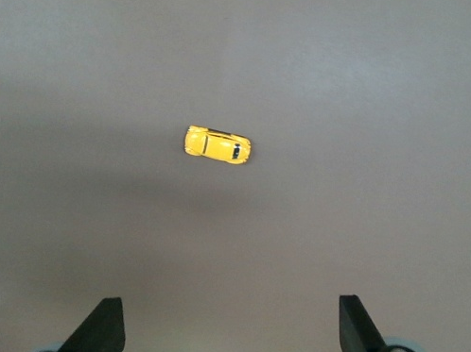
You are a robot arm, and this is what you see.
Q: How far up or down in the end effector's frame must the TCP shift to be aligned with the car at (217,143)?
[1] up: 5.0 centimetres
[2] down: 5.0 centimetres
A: [1] up: 5.0 centimetres
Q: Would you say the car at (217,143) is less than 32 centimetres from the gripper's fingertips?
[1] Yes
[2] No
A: [2] No
